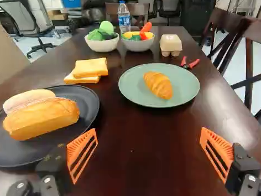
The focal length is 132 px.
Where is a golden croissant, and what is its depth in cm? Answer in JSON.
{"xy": [158, 84], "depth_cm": 38.1}
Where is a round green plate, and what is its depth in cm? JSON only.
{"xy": [129, 85], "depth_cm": 42.9}
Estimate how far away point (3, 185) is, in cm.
21.3
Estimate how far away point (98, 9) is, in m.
2.558
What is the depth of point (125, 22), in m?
0.656
